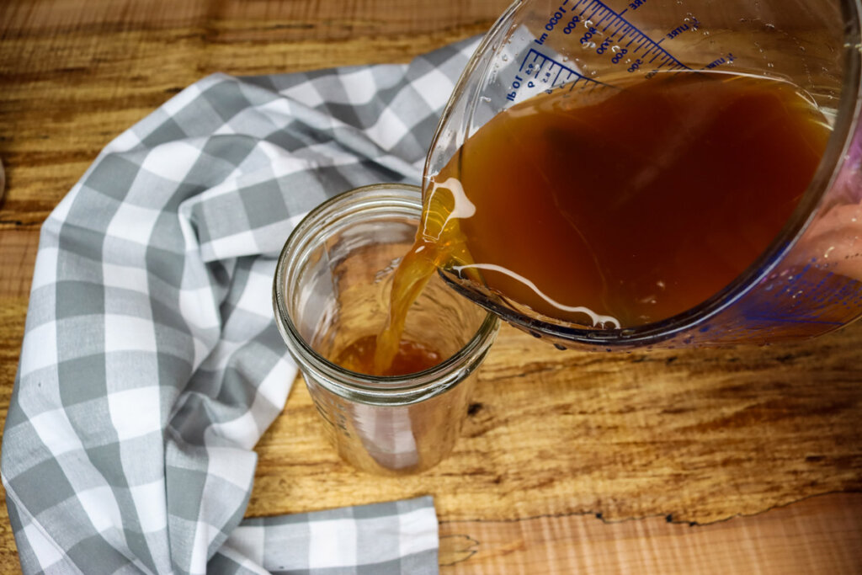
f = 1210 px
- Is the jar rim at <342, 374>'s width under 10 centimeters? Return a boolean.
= True
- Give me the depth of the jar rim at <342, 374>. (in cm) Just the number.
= 44.0
